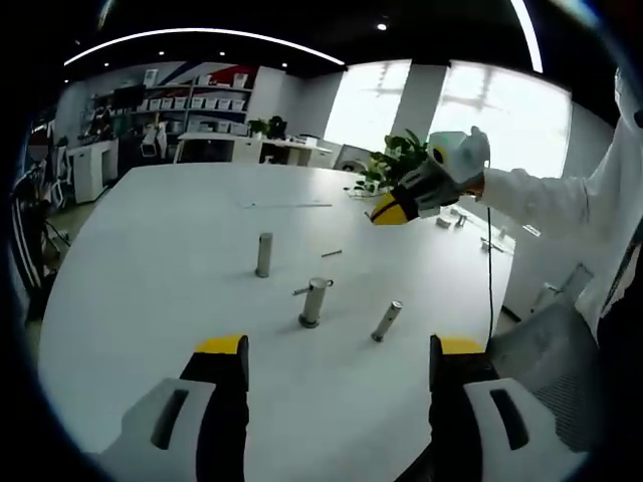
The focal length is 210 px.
Determine whether the spot at pixel <440, 118> or the spot at pixel <380, 372> is closer to the camera.
the spot at pixel <380, 372>
I need to know which is nearer the camera, the spot at pixel <349, 154> or the spot at pixel <257, 399>.
the spot at pixel <257, 399>
The spot at pixel <281, 133> farther than the spot at pixel <448, 185> by (centimetres)?
roughly 313.2 cm
Work out how far the spot at pixel <326, 369> is from the camera's viewpoint. Measure in centimetres.
roughly 20.1 cm
I'm wondering how far the spot at pixel <257, 399> is from the spot at pixel <440, 118>. Measure in centimetres.
roughly 306.4 cm
Estimate the distance that separates the spot at pixel <349, 154> and the spot at pixel <380, 372>. Measure in centimetres.
roughly 223.3 cm
Could you tell me how far apart the spot at pixel <326, 369> and the spot at pixel <281, 133> really are (centimetres)?
roughly 397.6 cm
